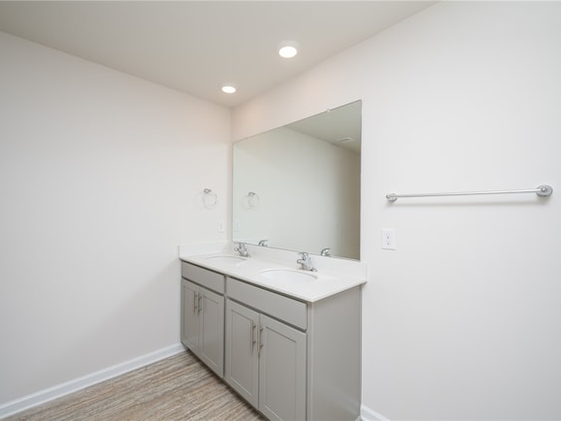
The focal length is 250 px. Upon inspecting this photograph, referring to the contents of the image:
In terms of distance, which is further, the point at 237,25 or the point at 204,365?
the point at 204,365

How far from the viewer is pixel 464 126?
1.32 metres

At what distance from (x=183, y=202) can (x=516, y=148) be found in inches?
92.3

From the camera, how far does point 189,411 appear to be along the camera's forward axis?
1661 mm

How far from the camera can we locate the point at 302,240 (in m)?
2.14

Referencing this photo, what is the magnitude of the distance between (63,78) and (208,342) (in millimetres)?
2252

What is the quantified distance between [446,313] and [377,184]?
0.79 m

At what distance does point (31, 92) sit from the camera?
5.46 feet

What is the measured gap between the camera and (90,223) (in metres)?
1.90

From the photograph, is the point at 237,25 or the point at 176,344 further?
the point at 176,344

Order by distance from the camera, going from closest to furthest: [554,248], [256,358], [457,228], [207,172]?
1. [554,248]
2. [457,228]
3. [256,358]
4. [207,172]

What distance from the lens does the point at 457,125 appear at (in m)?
1.35

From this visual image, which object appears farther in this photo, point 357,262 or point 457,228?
point 357,262

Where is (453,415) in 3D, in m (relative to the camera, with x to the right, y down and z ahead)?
(0.88, 1.05, 1.34)

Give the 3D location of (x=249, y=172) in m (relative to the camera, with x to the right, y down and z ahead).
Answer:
(-0.33, -0.41, 2.68)

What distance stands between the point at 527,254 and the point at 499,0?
1.18 m

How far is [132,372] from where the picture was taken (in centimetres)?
205

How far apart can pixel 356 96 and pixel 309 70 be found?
0.52m

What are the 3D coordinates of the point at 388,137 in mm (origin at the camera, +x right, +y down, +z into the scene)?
(667, -451, 1601)

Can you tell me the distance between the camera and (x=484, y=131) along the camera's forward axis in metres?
1.27

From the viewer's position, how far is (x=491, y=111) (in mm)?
1252

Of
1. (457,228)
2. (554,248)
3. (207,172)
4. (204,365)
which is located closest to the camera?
(554,248)

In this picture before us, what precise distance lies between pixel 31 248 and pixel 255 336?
1622mm
